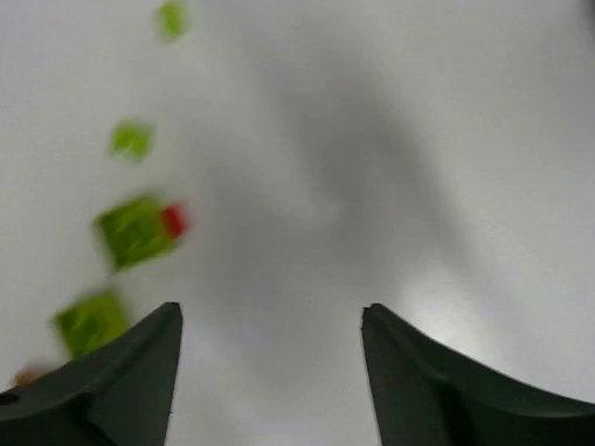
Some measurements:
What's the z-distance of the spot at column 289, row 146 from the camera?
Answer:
24 centimeters
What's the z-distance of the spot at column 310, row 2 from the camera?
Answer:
23 centimeters
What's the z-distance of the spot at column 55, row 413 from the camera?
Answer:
6 centimeters
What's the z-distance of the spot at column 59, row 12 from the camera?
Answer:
25 centimeters
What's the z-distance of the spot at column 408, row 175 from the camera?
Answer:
23 centimeters
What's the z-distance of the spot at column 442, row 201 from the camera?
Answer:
23 centimeters
